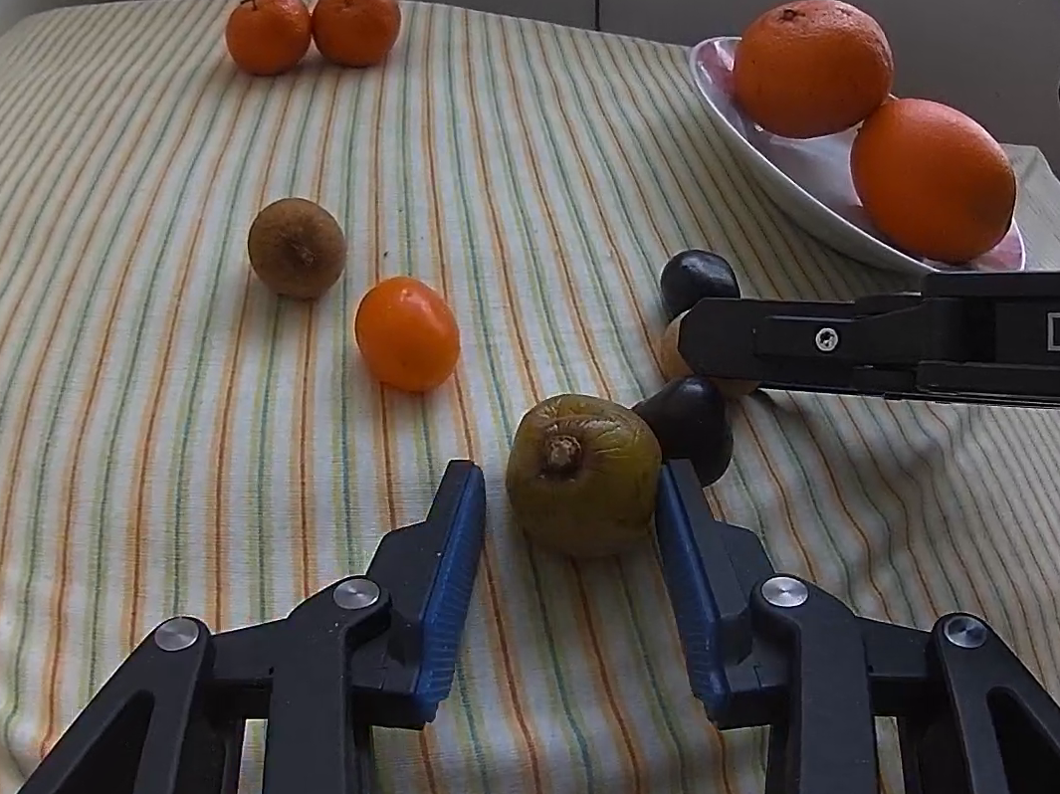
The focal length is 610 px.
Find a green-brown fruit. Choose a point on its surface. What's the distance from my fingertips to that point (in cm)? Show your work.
Where the fingertips would meet: at (570, 480), depth ≈ 13.1 cm
Green-brown fruit: at (584, 460), depth ≈ 10.7 cm
Forward = object depth − fingertip depth = 10.7 − 13.1 = -2.4 cm
Right of the fingertips ≈ 0.3 cm
Down from the fingertips ≈ -1.0 cm
Distance = √(forward² + right² + down²) = √((-2.4)² + 0.3² + (-1.0)²) = 2.6 cm
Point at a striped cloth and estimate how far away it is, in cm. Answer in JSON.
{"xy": [60, 429], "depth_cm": 10.3}
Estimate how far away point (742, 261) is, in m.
0.208
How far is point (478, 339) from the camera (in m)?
0.157
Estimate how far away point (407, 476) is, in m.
0.124
